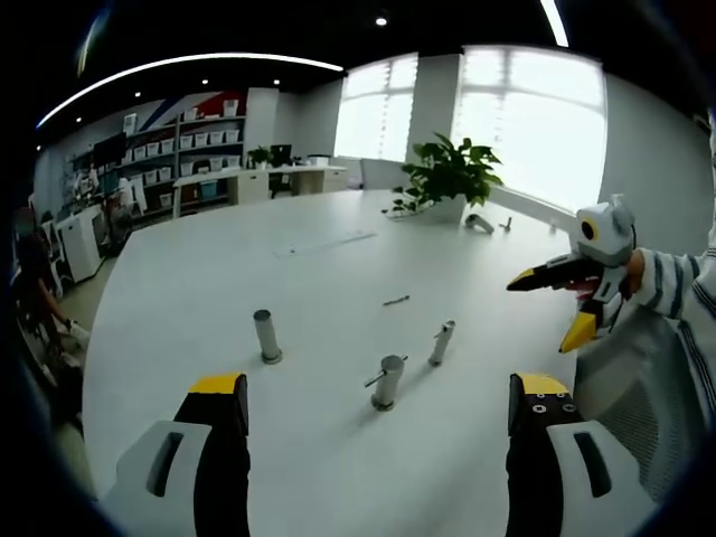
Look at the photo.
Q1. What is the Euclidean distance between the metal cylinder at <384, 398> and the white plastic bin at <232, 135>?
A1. The metal cylinder at <384, 398> and the white plastic bin at <232, 135> are 5484 mm apart.

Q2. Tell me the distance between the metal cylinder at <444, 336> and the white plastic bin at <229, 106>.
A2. The distance separating the metal cylinder at <444, 336> and the white plastic bin at <229, 106> is roughly 5618 mm.

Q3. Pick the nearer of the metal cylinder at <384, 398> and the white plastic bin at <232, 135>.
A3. From the camera's viewpoint, the closer of the metal cylinder at <384, 398> and the white plastic bin at <232, 135> is the metal cylinder.

